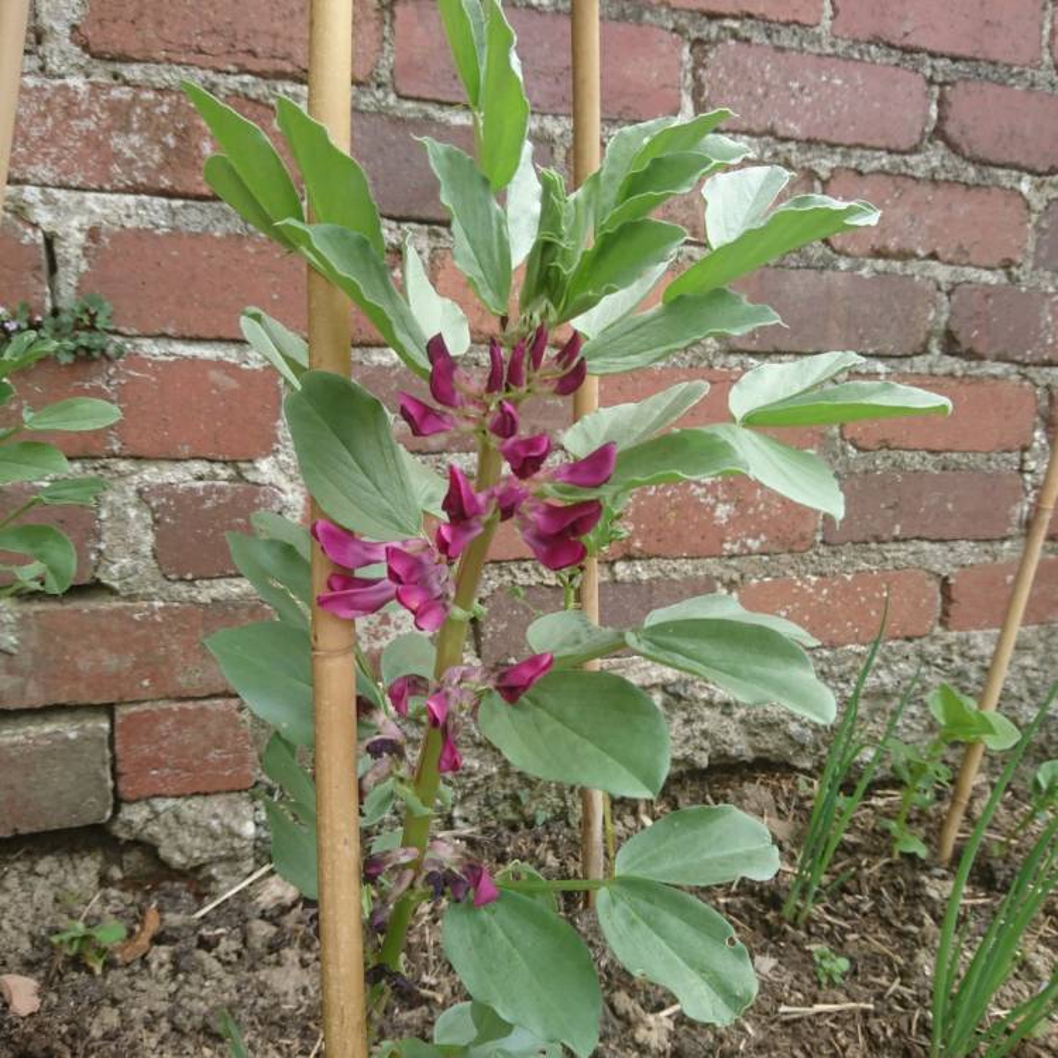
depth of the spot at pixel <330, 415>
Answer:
671 mm.
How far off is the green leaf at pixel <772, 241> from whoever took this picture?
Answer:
672 mm.
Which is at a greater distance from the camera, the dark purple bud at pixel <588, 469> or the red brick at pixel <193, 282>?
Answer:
The red brick.
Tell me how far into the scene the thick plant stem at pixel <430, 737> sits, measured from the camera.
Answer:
744 mm.
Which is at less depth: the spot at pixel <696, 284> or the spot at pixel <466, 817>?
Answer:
The spot at pixel <696, 284>.
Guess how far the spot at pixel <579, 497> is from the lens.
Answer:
693 mm.
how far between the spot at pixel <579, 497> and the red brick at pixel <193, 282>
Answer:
702 mm.
